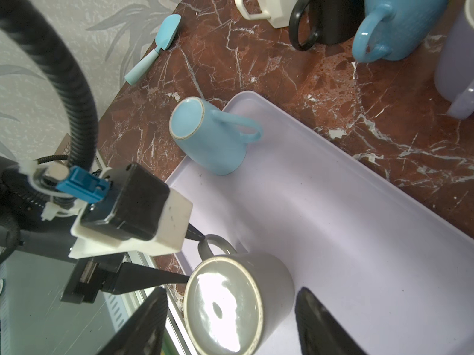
1. Suppose scene points in front of the lens get negative z values. Which object's z is the minimum of the two, the white mug near (x=239, y=294) or the light-blue mug near (x=207, y=135)?
the light-blue mug
2. Suppose a person claims the white mug near (x=239, y=294) is farther from the lens than the light-blue mug near (x=207, y=135). Is that person right or wrong?
wrong
3. If the white mug near (x=239, y=294) drifted to the left in the image and the handle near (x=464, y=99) didn't move, would the two get closer horizontally?
no
4. If the light-blue mug near (x=207, y=135) and the handle traded places, would the light-blue mug near (x=207, y=135) end up to the left or right of the handle?
right
5. Which side of the photo, top or bottom, should a crop start from so that the white mug near (x=239, y=294) disappears before the handle?
bottom
